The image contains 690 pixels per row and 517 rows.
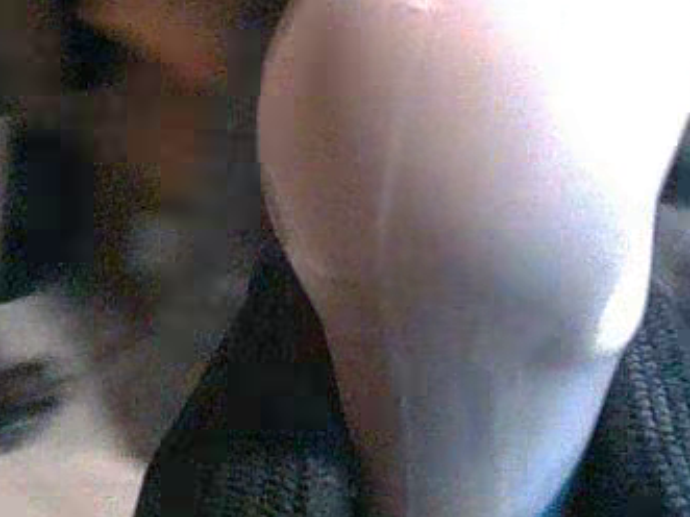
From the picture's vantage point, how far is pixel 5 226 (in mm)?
942

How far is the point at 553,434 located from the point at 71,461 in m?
0.92

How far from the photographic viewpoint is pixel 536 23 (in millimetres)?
54

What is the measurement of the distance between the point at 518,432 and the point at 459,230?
0.02m

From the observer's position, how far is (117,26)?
32.19 inches

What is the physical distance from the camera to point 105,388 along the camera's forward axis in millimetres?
984

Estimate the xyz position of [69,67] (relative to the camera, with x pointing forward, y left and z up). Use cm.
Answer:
(86.2, 28.2, 19.6)

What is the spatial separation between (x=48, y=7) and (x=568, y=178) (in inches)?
34.47

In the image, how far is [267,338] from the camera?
69mm

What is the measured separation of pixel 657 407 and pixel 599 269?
0.01m

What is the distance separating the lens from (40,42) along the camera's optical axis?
865mm

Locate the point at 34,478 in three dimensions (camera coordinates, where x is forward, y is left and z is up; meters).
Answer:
(0.886, 0.316, -0.223)

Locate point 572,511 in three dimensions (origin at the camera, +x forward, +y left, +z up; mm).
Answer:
(70, -19, -21)

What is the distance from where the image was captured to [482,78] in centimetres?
5.3

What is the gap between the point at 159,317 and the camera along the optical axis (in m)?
0.83

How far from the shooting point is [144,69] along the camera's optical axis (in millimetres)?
864
